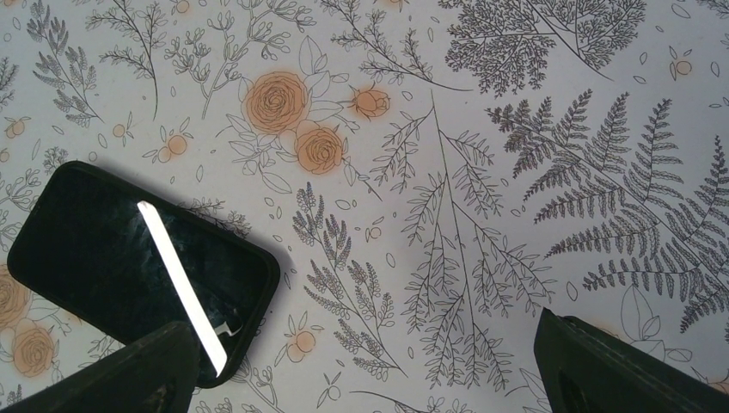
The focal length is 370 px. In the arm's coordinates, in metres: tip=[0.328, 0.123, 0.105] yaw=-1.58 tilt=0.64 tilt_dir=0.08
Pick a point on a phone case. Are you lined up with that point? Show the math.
Phone case: pixel (97, 172)
Spot straight below the gripper: (390, 312)
Gap right in the picture ≈ -0.168 m
Gap up in the picture ≈ 0.078 m
Picture right, in the arm's axes = (cos(yaw), sin(yaw)) = (cos(-1.58), sin(-1.58)) = (-0.009, -1.000)
Picture up, in the arm's axes = (-sin(yaw), cos(yaw)) = (1.000, -0.009)
Move = gap right × picture right + gap up × picture up = -0.168 × (-0.009, -1.000) + 0.078 × (1.000, -0.009) = (0.080, 0.167) m
Goal = tip + move = (0.328, 0.123) + (0.080, 0.167) = (0.408, 0.290) m
Length of the move = √(0.080² + 0.167²) = 0.185 m
Lined up (within 0.02 m)? 0.185 ≥ 0.02, so no
